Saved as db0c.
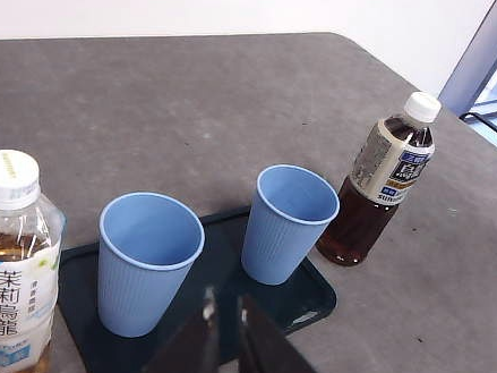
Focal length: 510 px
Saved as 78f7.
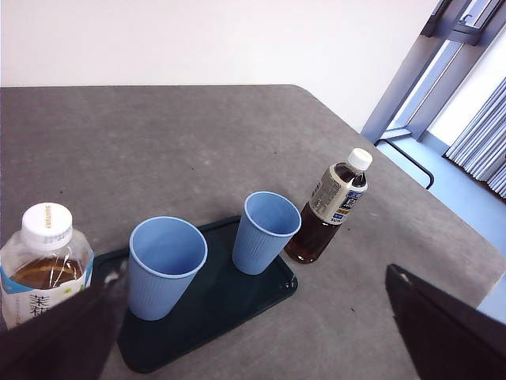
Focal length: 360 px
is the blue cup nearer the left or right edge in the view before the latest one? left
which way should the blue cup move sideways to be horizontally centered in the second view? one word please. right
